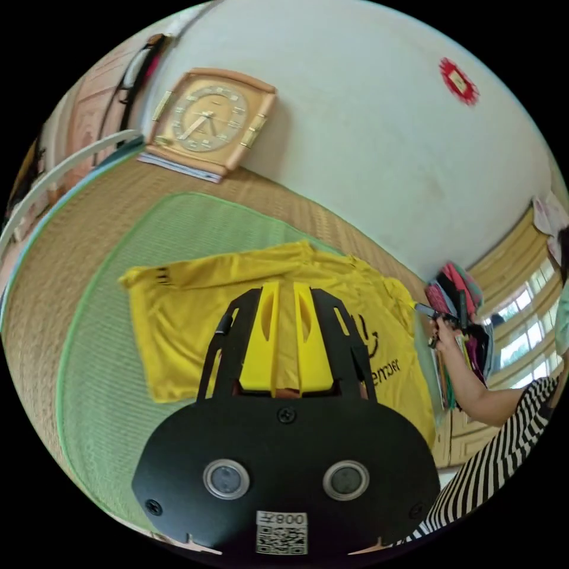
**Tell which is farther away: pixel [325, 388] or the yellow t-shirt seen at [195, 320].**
the yellow t-shirt seen at [195, 320]

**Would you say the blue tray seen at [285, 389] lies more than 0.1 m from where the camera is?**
I don't see the blue tray anywhere in the frame.

